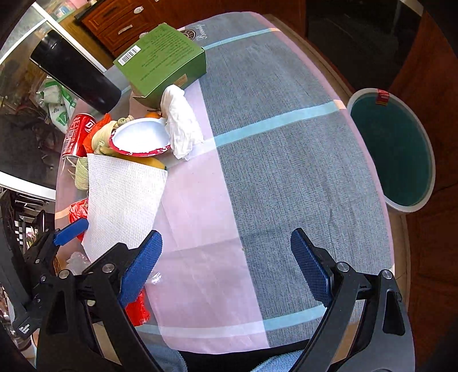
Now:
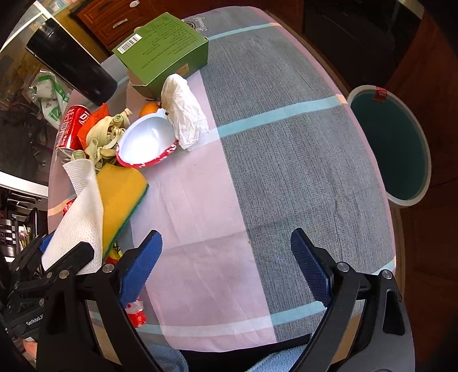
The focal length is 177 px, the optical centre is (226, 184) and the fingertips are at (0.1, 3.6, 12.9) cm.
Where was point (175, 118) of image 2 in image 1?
[170, 128]
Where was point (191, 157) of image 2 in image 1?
[189, 166]
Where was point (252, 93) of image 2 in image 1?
[249, 101]
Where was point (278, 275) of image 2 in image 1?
[271, 282]
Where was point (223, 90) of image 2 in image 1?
[221, 99]
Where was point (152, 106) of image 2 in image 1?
[153, 115]
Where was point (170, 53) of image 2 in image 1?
[167, 64]
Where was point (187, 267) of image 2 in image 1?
[183, 271]
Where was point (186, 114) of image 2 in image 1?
[180, 125]
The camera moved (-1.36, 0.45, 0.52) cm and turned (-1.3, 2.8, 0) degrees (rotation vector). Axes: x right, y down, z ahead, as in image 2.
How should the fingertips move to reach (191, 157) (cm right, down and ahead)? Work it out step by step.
Same point in image 1: (189, 166)
Lens distortion: small
With the camera's turn undone = (189, 166) rotated by (1.3, -2.8, 0) degrees = (180, 162)
Disparity in x = 180 - 191 = -11 px
Pixels from centre = 180 - 226 = -46 px
Depth = (focal length * move right - pixels from centre * move ahead) / disparity = (177 * (-1.36) - (-46) * 0.52) / (-11) = (-240.72 - (-23.92)) / (-11) = -216.8 / (-11) = 19.7 cm
Right of the camera = (x - centre x) * depth / focal length = (191 - 226) * 19.7 / 177 = -3.9 cm
Down from the camera = (y - centre y) * depth / focal length = (157 - 184) * 19.7 / 177 = -3.0 cm
Offset = (right, down, depth) - fingertips = (-3.9, -3.0, 19.7) - (0.1, 3.6, 12.9) = (-4.0, -6.6, 6.8) cm
Would closing now pinch that exact spot? no
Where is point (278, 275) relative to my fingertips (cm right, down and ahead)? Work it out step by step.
Same point in image 1: (271, 282)
Lens distortion: noticeable, but triangulation still works here
With the camera's turn undone = (271, 282) rotated by (1.3, -2.8, 0) degrees = (261, 276)
Disparity in x = 261 - 278 = -17 px
Pixels from centre = 261 - 226 = 35 px
Depth = (focal length * move right - pixels from centre * move ahead) / disparity = (177 * (-1.36) - 35 * 0.52) / (-17) = (-240.72 - 18.2) / (-17) = -258.92 / (-17) = 15.2 cm
Right of the camera: about 5.1 cm
Down from the camera: about 8.9 cm
Offset = (right, down, depth) - fingertips = (5.1, 8.9, 15.2) - (0.1, 3.6, 12.9) = (5.0, 5.3, 2.3) cm
Would closing now pinch that exact spot? no
